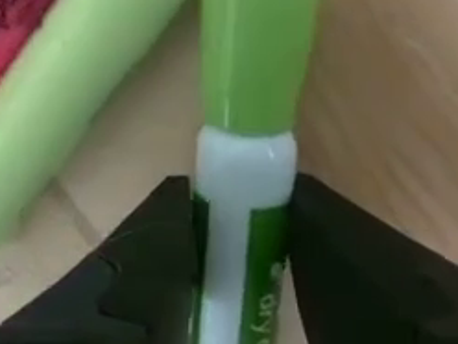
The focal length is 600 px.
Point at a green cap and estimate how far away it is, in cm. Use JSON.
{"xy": [259, 8], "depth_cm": 8.7}
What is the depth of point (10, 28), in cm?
9.7
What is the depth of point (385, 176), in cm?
10.6
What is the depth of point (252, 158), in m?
0.091
